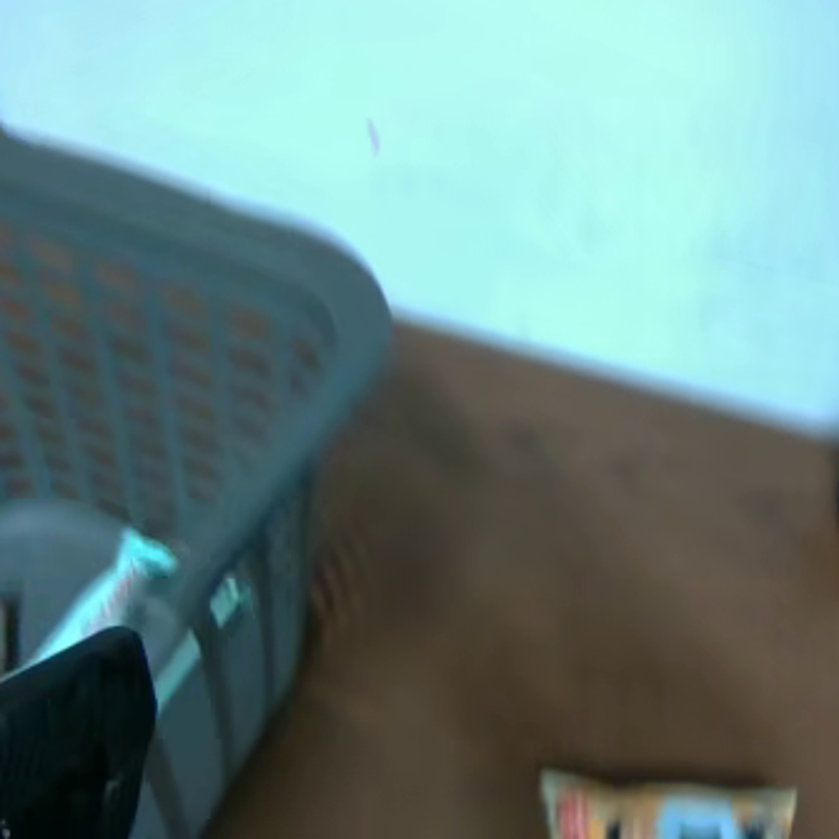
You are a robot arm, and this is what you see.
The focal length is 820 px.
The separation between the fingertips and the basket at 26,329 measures 16.3 in.
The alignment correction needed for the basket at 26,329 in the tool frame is 10.2 in left and 3.2 in down.
